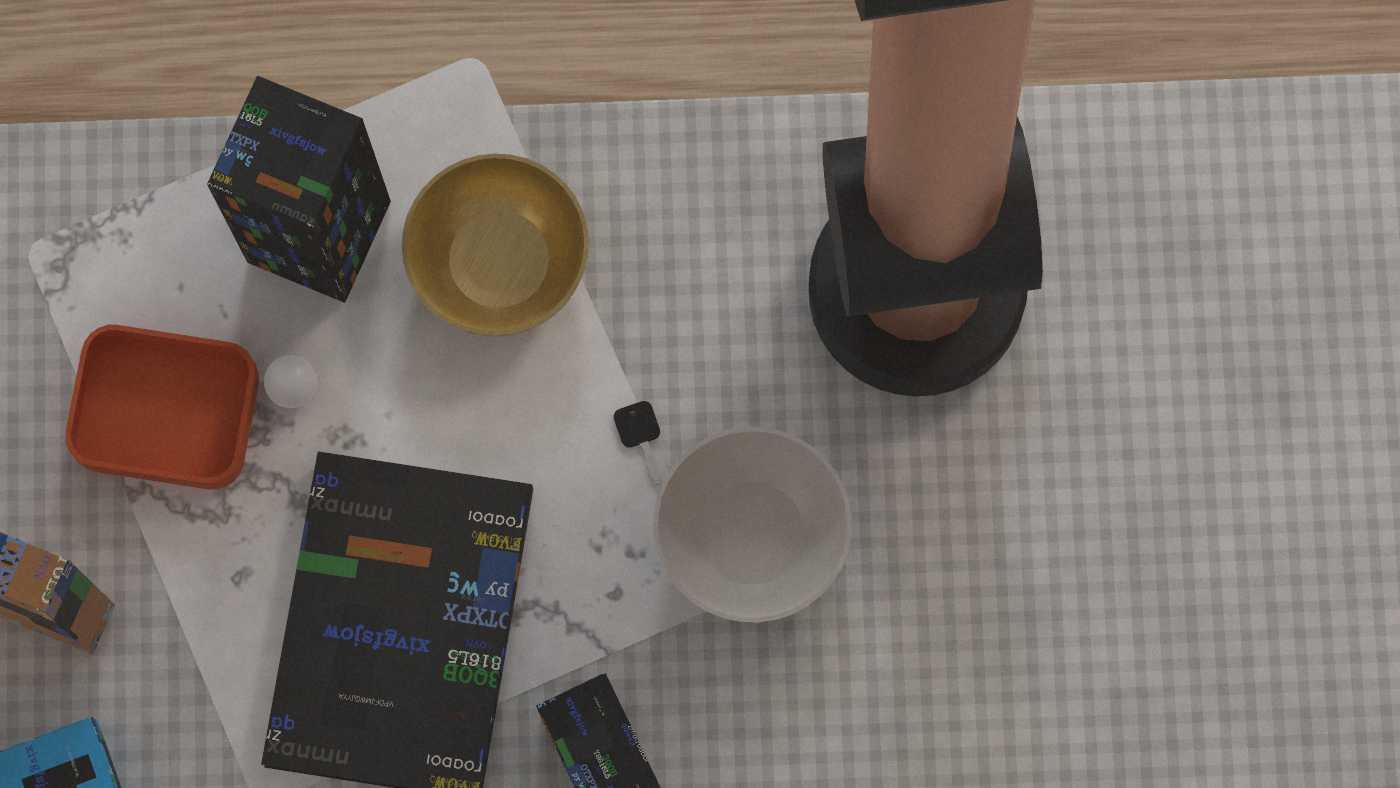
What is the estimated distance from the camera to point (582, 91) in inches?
136.21

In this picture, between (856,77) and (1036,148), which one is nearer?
(1036,148)

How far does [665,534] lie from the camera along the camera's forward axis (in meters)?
2.44

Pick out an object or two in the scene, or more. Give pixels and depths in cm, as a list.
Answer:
- bowl (495, 244): 250.2 cm

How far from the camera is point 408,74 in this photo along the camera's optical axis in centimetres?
346.5

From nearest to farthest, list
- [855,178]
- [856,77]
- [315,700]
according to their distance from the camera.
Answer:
[855,178], [315,700], [856,77]

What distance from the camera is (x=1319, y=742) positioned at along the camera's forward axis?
7.992ft

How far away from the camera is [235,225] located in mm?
2400

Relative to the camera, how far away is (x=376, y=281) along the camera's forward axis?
250.2cm

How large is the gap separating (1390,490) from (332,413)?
676 millimetres

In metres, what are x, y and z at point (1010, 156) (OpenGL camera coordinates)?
(0.176, 0.135, -2.201)

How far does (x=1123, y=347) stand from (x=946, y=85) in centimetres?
53.3

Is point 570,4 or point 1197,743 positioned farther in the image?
point 570,4

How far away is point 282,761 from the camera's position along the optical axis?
2422 millimetres

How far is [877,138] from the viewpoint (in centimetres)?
213.0

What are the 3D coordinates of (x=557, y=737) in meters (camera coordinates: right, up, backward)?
(-0.087, -0.211, -2.382)

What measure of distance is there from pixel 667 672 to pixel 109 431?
0.39 m

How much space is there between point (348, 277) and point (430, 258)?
55mm
